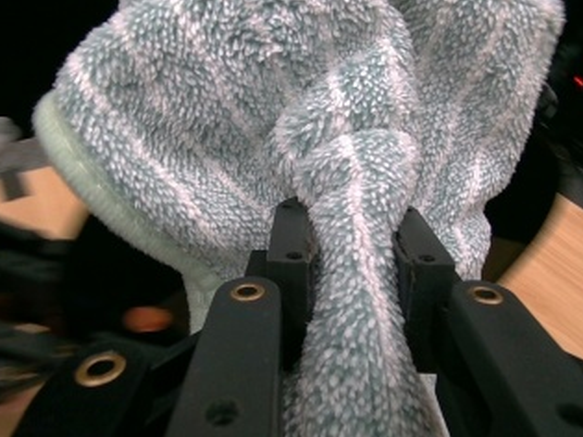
| the roll at pixel <354, 274> distance from viewpoint | 3 inches |
| the spot at <208, 260> distance from lens | 5 inches |
| depth reading for the spot at <200, 293> | 5 inches |
| farther from lens, the spot at <434, 367> or the spot at <434, 212> | The spot at <434, 212> |
| camera-to-spot at <45, 299> distance | 7 inches |
| distance the spot at <45, 299> to the spot at <396, 319> | 7 inches |
| camera-to-spot at <354, 415> distance | 3 inches |
| distance camera to the spot at <396, 319> | 3 inches |
